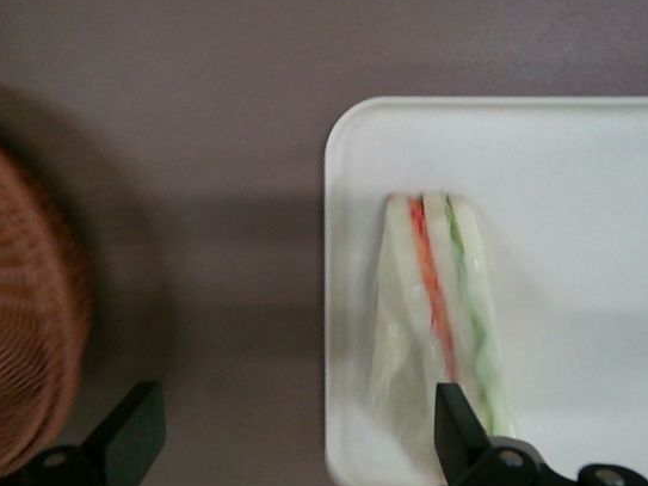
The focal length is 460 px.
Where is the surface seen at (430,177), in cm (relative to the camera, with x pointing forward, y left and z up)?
(27.1, -6.3, 3.9)

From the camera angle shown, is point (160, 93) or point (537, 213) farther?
point (160, 93)

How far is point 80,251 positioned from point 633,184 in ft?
1.12

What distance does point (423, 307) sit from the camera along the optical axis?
256 mm

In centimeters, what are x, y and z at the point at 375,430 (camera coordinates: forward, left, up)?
(31.9, -3.6, -12.9)

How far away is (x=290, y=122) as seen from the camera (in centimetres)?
28.2

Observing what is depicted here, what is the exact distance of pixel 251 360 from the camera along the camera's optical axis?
12.87 inches

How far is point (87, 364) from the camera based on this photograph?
353mm

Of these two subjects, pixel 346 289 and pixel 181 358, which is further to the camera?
pixel 181 358

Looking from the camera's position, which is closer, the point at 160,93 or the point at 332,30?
the point at 332,30

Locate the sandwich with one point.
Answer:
(436,306)

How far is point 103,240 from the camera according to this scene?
1.065ft

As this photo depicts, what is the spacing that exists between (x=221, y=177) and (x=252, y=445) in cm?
19.9

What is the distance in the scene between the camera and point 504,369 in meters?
0.29

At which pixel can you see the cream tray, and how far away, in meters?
[597,186], 0.256 meters

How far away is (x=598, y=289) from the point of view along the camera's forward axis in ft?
0.88

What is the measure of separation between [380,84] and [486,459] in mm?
216

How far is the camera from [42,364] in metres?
0.33

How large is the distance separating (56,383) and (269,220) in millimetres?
166

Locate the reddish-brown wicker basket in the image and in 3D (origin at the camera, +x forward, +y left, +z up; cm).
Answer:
[6, 330], at (34.3, 23.2, -6.4)
